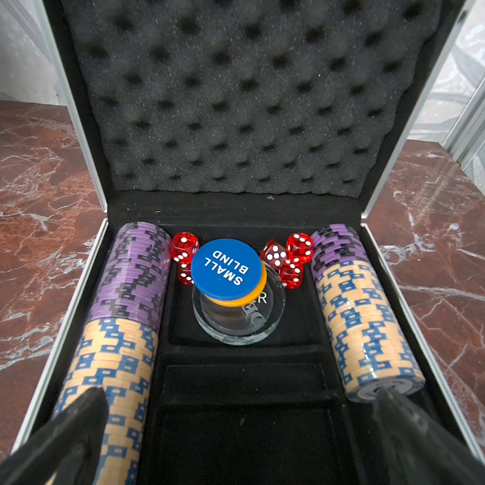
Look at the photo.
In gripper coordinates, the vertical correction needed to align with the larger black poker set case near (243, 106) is 0.08 metres up.
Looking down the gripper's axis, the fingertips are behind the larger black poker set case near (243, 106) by 0.13 metres.
